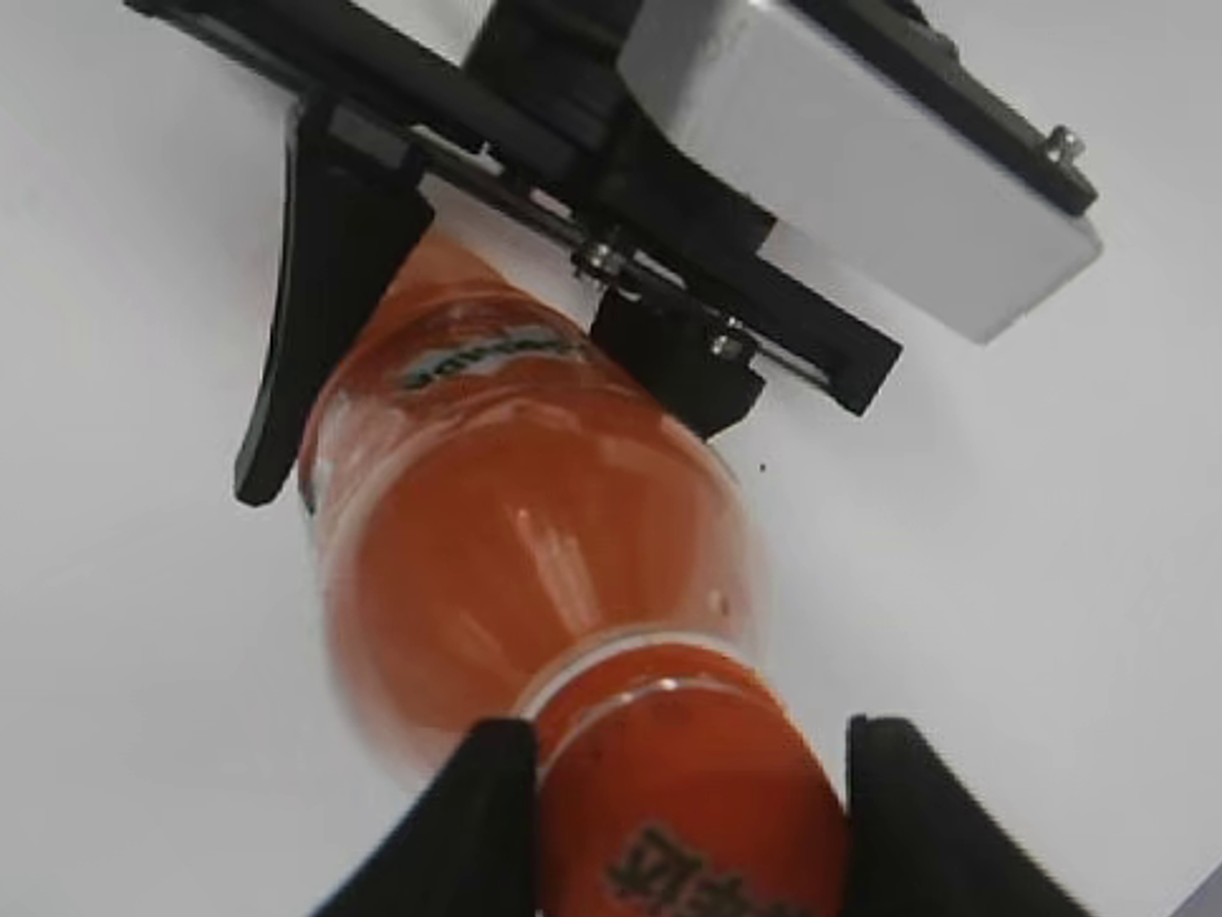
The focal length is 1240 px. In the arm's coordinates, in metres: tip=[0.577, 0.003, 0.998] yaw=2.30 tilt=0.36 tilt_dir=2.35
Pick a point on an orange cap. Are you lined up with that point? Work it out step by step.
Orange cap: at (690, 872)
Spot straight below the gripper: (696, 819)
Offset right in the picture: about -0.006 m
Offset up in the picture: about 0.004 m
Picture right, in the arm's axes = (cos(yaw), sin(yaw)) = (cos(2.30), sin(2.30)) = (-0.666, 0.746)
Picture up, in the arm's axes = (-sin(yaw), cos(yaw)) = (-0.746, -0.666)
Move = offset right * picture right + offset up * picture up = -0.006 * (-0.666, 0.746) + 0.004 * (-0.746, -0.666) = (0.001, -0.007) m
Target = tip + move = (0.577, 0.003) + (0.001, -0.007) = (0.578, -0.004) m
Distance to move = sqrt(0.001^2 + (-0.007)^2) = 0.007 m
Lined up (within 0.02 m)? 0.007 < 0.02, so yes
